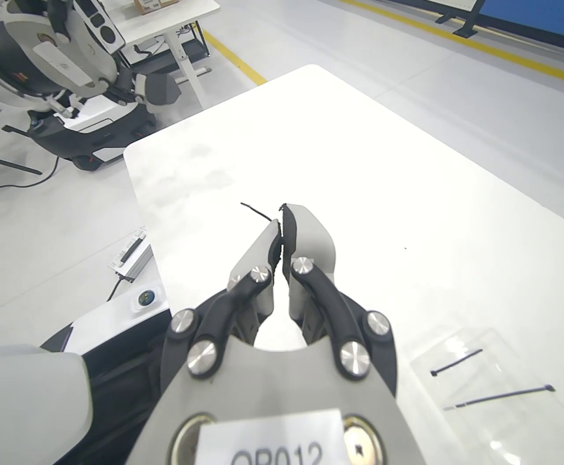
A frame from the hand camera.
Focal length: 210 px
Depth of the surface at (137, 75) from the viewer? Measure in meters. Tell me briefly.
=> The surface at (137, 75) has a depth from the camera of 0.244 m.
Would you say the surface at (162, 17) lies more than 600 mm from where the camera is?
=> yes
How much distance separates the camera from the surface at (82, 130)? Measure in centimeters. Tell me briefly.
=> Along the camera's viewing axis, the surface at (82, 130) is 126.0 cm out.
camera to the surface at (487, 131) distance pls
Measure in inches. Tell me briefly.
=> The surface at (487, 131) lies at roughly 47.6 in from the camera.
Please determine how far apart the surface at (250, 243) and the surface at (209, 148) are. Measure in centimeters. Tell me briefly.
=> distance from the surface at (250, 243) to the surface at (209, 148) is roughly 26.8 cm
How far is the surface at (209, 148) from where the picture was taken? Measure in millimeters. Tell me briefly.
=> The surface at (209, 148) sits 463 mm from the camera.
